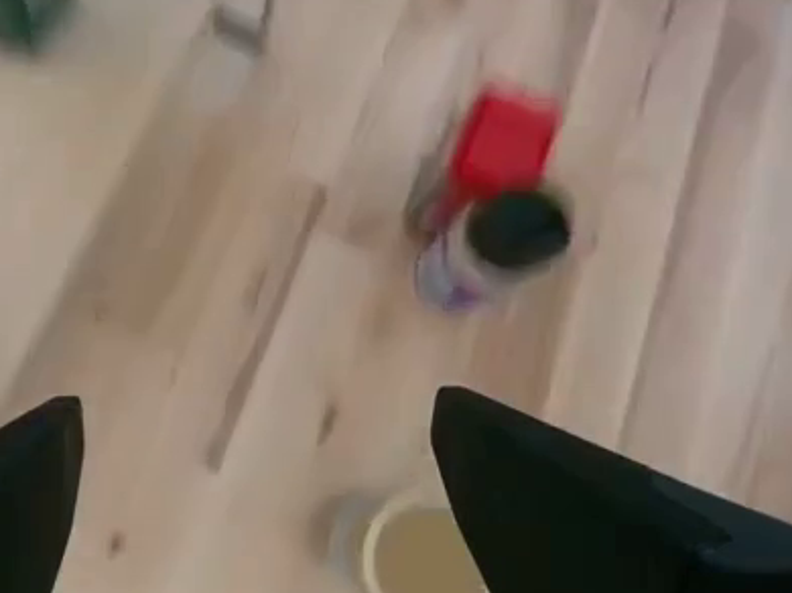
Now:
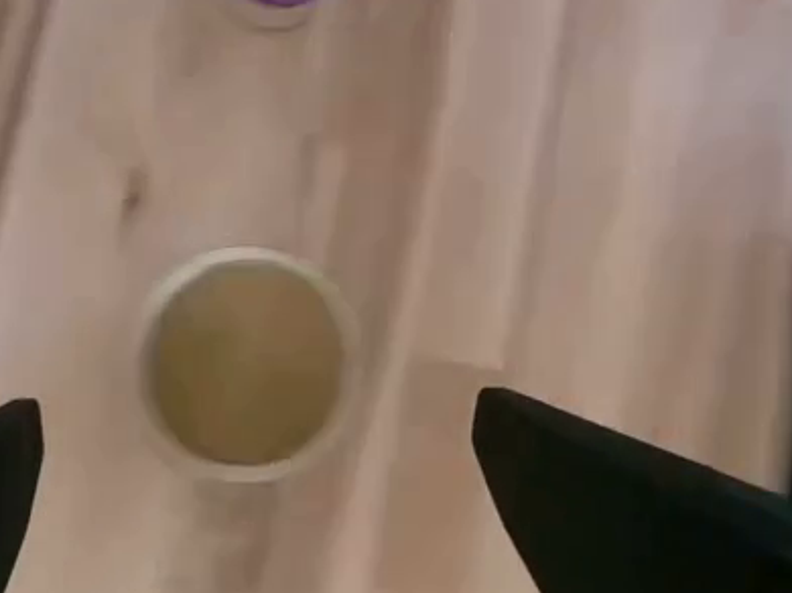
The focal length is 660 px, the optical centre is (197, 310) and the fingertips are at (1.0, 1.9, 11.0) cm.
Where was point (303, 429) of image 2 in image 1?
out of view
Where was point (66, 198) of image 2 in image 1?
[284, 413]
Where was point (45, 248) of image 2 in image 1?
[266, 445]
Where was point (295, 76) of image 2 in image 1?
[451, 356]
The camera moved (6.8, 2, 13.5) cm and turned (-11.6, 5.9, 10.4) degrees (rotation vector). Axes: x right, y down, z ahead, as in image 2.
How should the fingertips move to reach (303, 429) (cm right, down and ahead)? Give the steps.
Match in image 1: out of view, so can't triangulate
Estimated depth ≈ 16.2 cm
Right of the camera = (x - centre x) × depth / focal length = (303 - 197) × 16.2 / 660 = 2.6 cm
Down from the camera = (y - centre y) × depth / focal length = (429 - 310) × 16.2 / 660 = 2.9 cm
From the fingertips = (right, down, depth) - fingertips = (2.6, 2.9, 16.2) - (1.0, 1.9, 11.0) = (1.6, 1.0, 5.2) cm
Between the fingers? no
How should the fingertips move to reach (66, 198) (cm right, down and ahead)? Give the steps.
Match in image 1: (284, 413)
Lens distortion: small
Corrected for the turn = (284, 413) rotated by (11.6, -5.9, -10.4) degrees = (220, 268)
Disparity in x = 220 - 66 = 154 px
Pixels from centre = 220 - 197 = 23 px
Depth = (focal length × move right - pixels from centre × move ahead) / disparity = (660 × 6.8 - 23 × 13.5) / 154 = (4488 - 310.5) / 154 = 4177.5 / 154 = 27.1 cm
Right of the camera = (x - centre x) × depth / focal length = (66 - 197) × 27.1 / 660 = -5.4 cm
Down from the camera = (y - centre y) × depth / focal length = (198 - 310) × 27.1 / 660 = -4.6 cm
From the fingertips = (right, down, depth) - fingertips = (-5.4, -4.6, 27.1) - (1.0, 1.9, 11.0) = (-6.4, -6.5, 16.1) cm
Between the fingers? no
